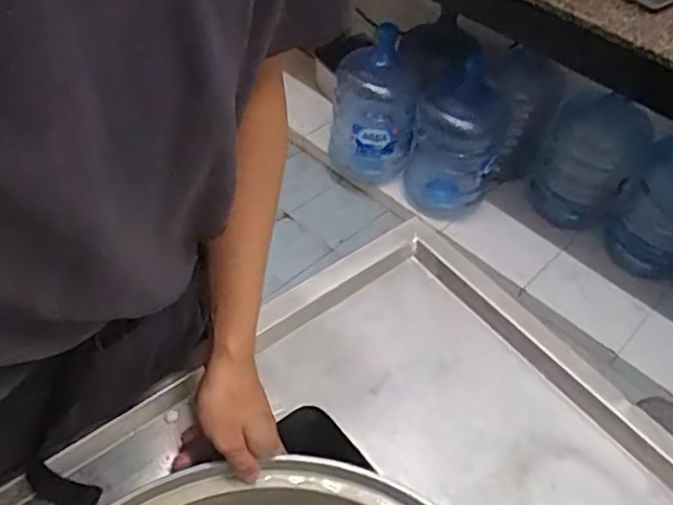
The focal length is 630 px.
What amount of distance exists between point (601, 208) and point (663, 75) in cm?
73.4

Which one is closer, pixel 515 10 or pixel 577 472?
pixel 577 472

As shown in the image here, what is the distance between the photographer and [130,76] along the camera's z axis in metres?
0.27

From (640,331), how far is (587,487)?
1.31m

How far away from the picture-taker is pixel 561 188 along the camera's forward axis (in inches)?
75.26

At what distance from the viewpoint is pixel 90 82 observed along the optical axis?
258 mm

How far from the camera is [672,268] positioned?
5.750 ft

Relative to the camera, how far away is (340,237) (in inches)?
76.68

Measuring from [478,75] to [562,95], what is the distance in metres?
0.28

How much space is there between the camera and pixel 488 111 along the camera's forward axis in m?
2.04

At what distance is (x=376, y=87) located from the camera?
1.82 meters

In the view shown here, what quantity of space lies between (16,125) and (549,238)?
1865mm

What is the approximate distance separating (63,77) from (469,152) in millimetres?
1730

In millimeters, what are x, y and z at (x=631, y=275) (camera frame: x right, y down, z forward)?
(852, 66, 1822)

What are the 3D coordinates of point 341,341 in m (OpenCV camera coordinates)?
(0.005, 0.103, 0.724)

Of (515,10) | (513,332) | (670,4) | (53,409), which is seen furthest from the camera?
(515,10)

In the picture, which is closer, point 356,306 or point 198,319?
point 198,319

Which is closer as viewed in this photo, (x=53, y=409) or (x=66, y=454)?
(x=53, y=409)

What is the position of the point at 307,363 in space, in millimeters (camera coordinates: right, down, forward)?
(-33, 122, 695)

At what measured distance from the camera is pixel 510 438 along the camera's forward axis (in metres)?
0.66

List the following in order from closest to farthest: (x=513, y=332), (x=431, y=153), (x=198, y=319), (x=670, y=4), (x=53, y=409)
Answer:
(x=53, y=409)
(x=198, y=319)
(x=513, y=332)
(x=670, y=4)
(x=431, y=153)

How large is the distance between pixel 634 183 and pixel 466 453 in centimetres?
144.4

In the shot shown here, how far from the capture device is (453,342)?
73.5cm
